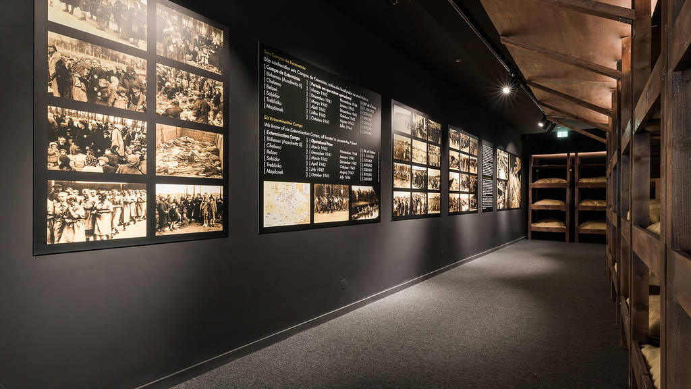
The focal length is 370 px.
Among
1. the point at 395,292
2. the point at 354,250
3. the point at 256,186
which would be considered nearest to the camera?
the point at 256,186

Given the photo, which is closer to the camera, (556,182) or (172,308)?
(172,308)

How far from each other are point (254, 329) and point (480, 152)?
6355mm

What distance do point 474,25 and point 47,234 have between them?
3.77 metres

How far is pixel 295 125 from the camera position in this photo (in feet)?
10.9

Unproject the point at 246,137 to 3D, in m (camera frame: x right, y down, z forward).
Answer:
(-0.76, -0.44, 2.89)

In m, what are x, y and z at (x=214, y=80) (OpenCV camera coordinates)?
(-0.93, -0.81, 2.66)

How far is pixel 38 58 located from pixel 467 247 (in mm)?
6814

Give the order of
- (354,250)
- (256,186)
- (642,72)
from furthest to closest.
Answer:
1. (354,250)
2. (256,186)
3. (642,72)

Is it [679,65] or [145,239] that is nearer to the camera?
[679,65]

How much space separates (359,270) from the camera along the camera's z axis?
4.16 m

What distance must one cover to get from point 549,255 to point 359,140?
6074mm

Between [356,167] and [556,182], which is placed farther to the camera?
[556,182]

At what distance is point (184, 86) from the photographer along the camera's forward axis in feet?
8.14

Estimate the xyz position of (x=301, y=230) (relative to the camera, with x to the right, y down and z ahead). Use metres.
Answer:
(-0.40, 0.33, 3.40)

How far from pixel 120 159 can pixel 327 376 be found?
189 cm

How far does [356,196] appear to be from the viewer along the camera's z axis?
13.5 feet

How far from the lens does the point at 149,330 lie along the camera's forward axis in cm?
229

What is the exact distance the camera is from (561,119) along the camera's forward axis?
30.9 ft

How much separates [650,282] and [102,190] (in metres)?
3.05

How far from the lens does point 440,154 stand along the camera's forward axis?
6090 millimetres

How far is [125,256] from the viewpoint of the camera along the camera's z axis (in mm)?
2191

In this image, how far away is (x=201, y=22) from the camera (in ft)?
8.48
